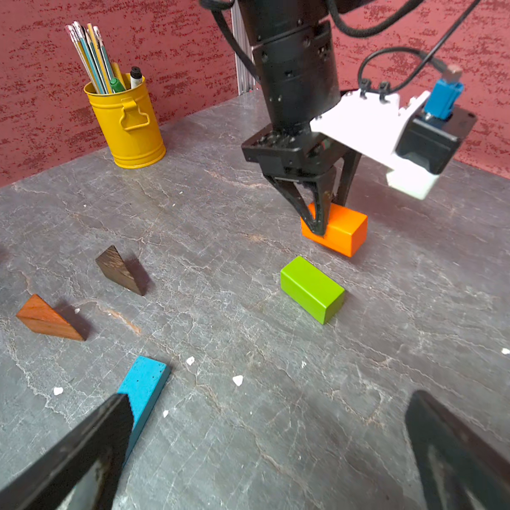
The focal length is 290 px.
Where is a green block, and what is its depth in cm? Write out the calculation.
Location: (310, 287)
Edge pixels: (298, 303), (324, 273)
Size in the image = sqrt((324 - 298)^2 + (303 - 273)^2) = 40 px
Real size ≈ 3.8 cm
Depth = focal length * real size / size in the image = 290 * 3.8 / 40 = 27.6 cm
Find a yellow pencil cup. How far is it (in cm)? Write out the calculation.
Location: (123, 110)
Edge pixels: (101, 129), (154, 113)
Size in the image = sqrt((154 - 101)^2 + (129 - 113)^2) = 55 px
Real size ≈ 8.7 cm
Depth = focal length * real size / size in the image = 290 * 8.7 / 55 = 45.9 cm
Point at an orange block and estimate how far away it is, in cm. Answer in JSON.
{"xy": [347, 229], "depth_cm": 26.5}
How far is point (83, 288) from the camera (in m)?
0.329
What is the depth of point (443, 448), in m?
0.077
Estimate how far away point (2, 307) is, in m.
0.315
